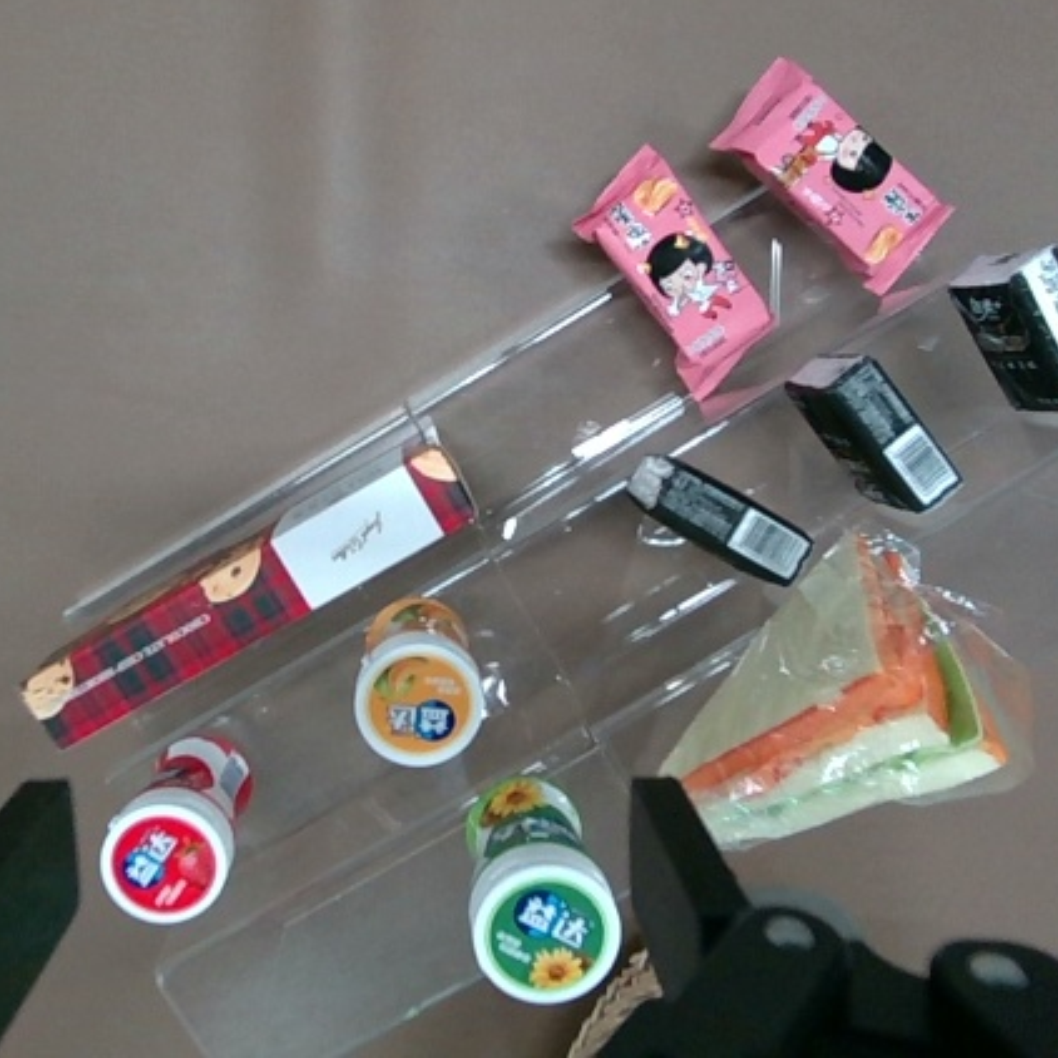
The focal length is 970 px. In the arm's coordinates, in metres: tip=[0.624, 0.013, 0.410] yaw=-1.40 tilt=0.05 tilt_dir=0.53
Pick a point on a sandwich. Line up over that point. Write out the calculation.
Sandwich: at (858, 705)
Going straight down, the gripper lands at: (416, 517)
Gap right in the image ≈ 0.158 m
Gap up in the image ≈ -0.053 m
Image right, in the arm's axes = (cos(yaw), sin(yaw)) = (cos(-1.40), sin(-1.40)) = (0.170, -0.985)
Image up, in the arm's axes = (-sin(yaw), cos(yaw)) = (0.985, 0.170)
Move = gap right · image right + gap up · image up = 0.158 · (0.170, -0.985) + (-0.053) · (0.985, 0.170) = (-0.025, -0.165) m
Target = tip + move = (0.624, 0.013) + (-0.025, -0.165) = (0.599, -0.152) m
Length of the move = √((-0.025)² + (-0.165)²) = 0.167 m
Lined up before moving (within 0.02 m)? 0.167 ≥ 0.02, so no
